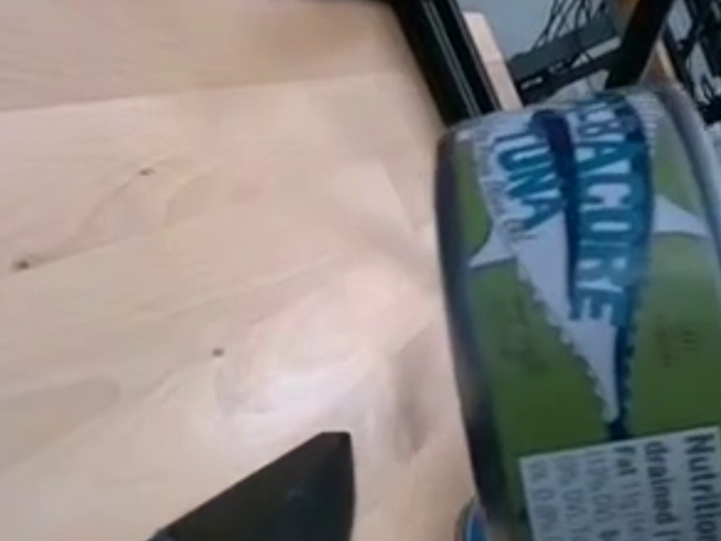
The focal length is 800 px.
Seen from the camera, the spot at (319, 117) lies at a depth of 42.1cm.
The image puts the spot at (18, 114) at a depth of 26.8cm.
The distance of the spot at (75, 280) from the spot at (18, 114) is about 5.4cm.
Between the spot at (75, 280) and the spot at (556, 465), the one that comes first in depth is the spot at (556, 465).
When the spot at (139, 448) and the spot at (633, 233) are compared by distance to the camera, the closer is the spot at (633, 233).
The spot at (455, 497) sits 39.9cm from the camera.
